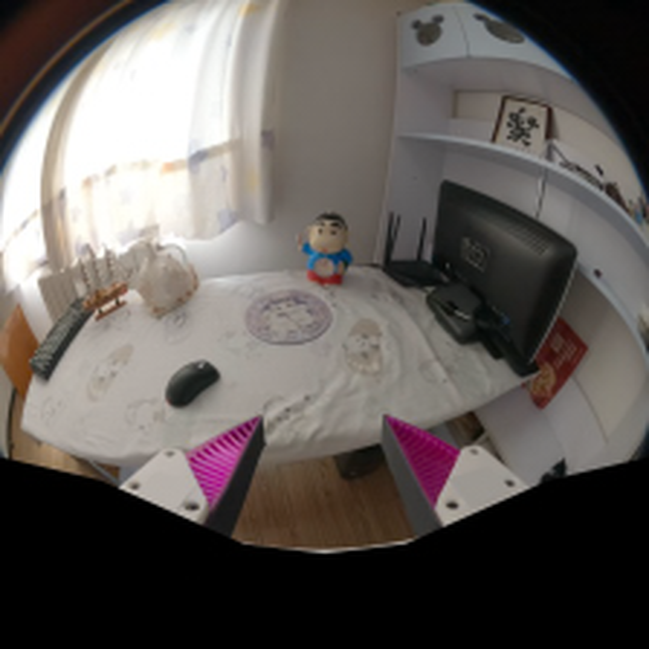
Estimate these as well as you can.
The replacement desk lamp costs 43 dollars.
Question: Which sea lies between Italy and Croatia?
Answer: The Adriatic Sea lies between Italy and Croatia.

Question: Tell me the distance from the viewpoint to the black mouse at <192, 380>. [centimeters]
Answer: 43.2cm

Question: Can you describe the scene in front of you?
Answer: I see a desk covered with a white cloth, with a computer mouse, a keyboard, a round mat, a cartoon boy figurine and a black monitor on it. A bright curtained window is on the left, and white shelves stand on the right. My two gripper fingers reach in from the bottom of the view.

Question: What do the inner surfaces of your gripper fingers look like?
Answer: They are bright magenta with a ribbed texture.

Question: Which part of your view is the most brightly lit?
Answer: The curtained window

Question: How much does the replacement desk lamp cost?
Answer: 43 dollars

